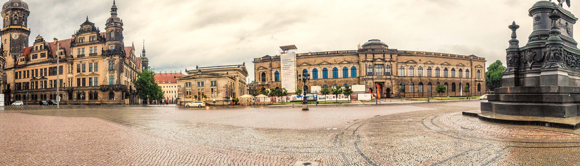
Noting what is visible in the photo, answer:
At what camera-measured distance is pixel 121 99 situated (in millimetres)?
60400

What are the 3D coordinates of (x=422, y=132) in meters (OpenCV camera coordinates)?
(3.94, 1.46, 10.81)

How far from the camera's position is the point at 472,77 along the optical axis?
76.6m

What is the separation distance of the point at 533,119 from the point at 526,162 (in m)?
7.11

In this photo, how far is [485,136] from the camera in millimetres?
9654

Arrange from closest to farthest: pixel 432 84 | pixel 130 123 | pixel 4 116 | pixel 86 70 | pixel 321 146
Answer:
1. pixel 321 146
2. pixel 130 123
3. pixel 4 116
4. pixel 86 70
5. pixel 432 84

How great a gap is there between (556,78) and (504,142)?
7317mm

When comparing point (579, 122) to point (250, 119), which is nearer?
point (579, 122)

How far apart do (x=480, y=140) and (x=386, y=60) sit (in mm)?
63544

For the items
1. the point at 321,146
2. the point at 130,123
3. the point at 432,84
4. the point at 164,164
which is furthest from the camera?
the point at 432,84

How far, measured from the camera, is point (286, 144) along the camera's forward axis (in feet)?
29.9

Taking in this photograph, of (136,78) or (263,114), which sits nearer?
(263,114)

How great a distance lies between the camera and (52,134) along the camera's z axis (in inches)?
470

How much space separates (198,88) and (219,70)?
587 inches

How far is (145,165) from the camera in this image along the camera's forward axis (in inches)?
265

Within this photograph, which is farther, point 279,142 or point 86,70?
point 86,70

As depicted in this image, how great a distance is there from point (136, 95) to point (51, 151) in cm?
6490

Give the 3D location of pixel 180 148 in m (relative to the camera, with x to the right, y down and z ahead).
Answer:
(-2.53, 1.53, 8.67)

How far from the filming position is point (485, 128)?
11.2 meters

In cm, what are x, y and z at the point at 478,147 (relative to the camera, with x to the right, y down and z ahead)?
(415, 142, 795)

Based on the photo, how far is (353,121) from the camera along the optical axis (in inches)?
593

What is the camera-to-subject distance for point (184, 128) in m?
13.7

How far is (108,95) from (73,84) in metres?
7.65
